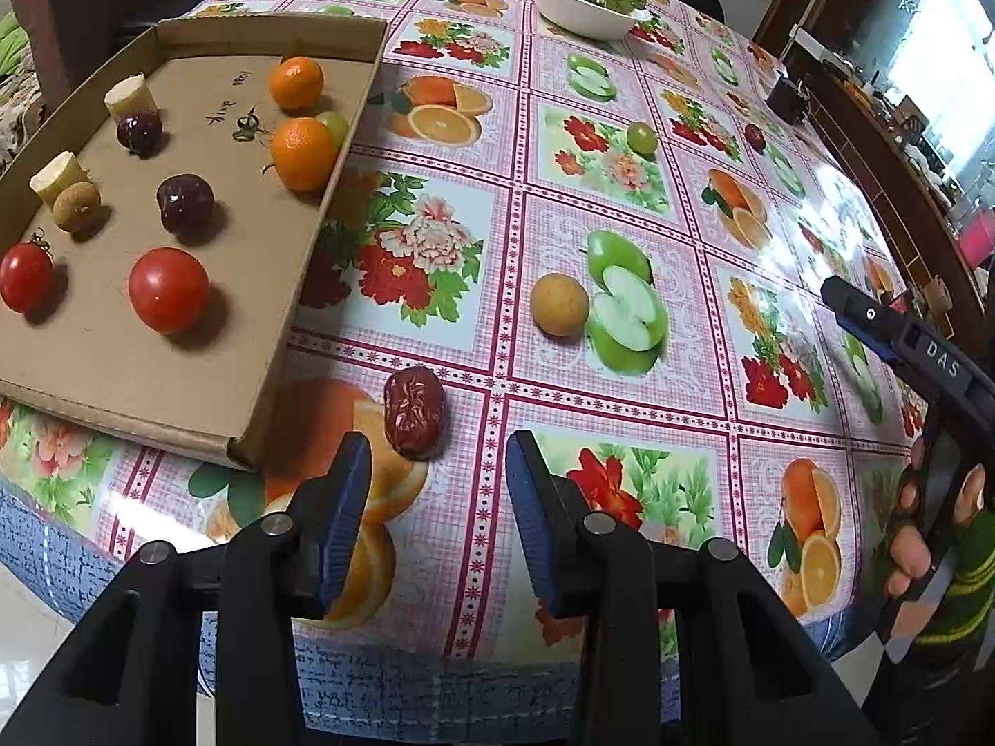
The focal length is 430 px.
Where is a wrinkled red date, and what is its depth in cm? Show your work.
Pixel: (414, 392)
Endpoints: (415, 366), (415, 458)
Apparent size = 458 - 366 = 92 px
True size ≈ 3.2 cm
Distance = focal length · true size / apparent size = 430 · 3.2 / 92 = 15.0 cm
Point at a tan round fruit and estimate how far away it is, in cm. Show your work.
Pixel: (560, 299)
Endpoints: (559, 273), (559, 336)
Apparent size = 336 - 273 = 63 px
True size ≈ 2.7 cm
Distance = focal length · true size / apparent size = 430 · 2.7 / 63 = 18.4 cm
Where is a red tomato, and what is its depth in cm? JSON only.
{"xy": [168, 280], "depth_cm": 13.1}
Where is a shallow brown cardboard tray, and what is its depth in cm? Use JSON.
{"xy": [199, 392], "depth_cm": 14.1}
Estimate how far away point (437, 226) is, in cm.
20.2
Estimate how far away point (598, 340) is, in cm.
18.5
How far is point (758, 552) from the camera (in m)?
0.136
